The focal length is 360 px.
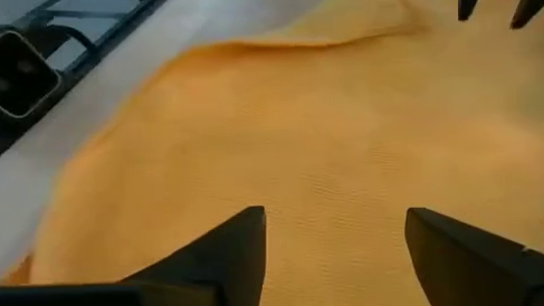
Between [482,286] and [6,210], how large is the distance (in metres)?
0.210

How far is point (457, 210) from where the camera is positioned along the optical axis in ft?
0.499

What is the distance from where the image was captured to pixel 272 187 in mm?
176

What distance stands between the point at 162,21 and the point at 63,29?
6.7cm

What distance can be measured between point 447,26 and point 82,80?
0.240 metres

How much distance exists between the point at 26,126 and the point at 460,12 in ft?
0.787

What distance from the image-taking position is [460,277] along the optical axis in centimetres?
7.7

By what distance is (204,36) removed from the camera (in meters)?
0.261

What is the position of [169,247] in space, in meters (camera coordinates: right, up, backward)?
(-0.045, -0.042, -0.163)

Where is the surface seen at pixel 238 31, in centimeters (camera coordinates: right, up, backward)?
(-2.3, 8.4, -25.6)

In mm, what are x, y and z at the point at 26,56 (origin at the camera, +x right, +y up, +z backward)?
(-140, 55, -218)

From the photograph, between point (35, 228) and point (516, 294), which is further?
point (35, 228)

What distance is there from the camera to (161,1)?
1.007 feet

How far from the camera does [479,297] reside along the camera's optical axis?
0.231ft

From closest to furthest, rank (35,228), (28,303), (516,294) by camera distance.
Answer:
(28,303)
(516,294)
(35,228)

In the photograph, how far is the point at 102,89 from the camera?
0.240 meters

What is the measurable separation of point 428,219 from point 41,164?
0.199m

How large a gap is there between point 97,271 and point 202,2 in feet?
0.722

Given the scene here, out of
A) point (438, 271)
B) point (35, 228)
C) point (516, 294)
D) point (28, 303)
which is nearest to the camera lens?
point (28, 303)

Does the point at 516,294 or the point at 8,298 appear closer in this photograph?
the point at 8,298

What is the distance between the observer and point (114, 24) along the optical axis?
29.2cm

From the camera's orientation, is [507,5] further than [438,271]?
Yes

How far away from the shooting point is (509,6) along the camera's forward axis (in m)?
0.217
